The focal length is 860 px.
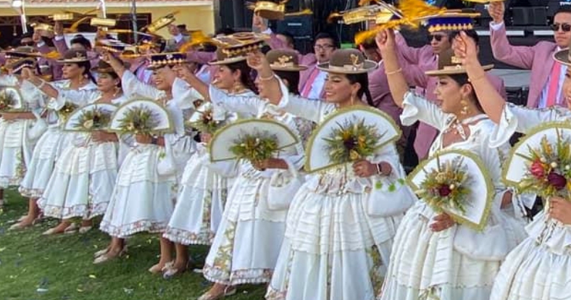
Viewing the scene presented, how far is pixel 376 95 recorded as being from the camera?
6.11 metres

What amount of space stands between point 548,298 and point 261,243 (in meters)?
2.36

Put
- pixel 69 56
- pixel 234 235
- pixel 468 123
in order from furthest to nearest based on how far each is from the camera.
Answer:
1. pixel 69 56
2. pixel 234 235
3. pixel 468 123

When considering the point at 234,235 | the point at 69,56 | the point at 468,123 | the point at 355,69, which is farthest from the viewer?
the point at 69,56

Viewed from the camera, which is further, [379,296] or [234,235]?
[234,235]

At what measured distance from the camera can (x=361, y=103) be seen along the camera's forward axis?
4523 mm

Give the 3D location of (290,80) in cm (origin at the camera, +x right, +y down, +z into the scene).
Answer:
(3, -42, 514)

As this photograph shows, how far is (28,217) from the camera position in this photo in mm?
8480

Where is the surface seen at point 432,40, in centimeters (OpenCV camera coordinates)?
(94, -70, 549)

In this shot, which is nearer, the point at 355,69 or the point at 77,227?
the point at 355,69

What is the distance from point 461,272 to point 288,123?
5.58 ft

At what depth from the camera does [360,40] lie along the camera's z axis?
12.7 ft

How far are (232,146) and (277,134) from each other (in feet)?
0.90

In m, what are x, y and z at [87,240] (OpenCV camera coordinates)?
(-1.74, 0.80, 7.71)

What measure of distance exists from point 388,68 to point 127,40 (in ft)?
31.9

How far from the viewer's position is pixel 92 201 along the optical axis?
7291mm

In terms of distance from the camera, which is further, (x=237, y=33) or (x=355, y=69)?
(x=237, y=33)

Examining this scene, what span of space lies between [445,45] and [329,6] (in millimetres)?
8868

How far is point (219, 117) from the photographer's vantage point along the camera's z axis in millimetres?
5748

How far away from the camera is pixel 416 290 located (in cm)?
361

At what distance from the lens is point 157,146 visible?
21.4ft

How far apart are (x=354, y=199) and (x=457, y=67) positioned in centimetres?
95

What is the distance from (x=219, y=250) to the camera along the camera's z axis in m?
5.30
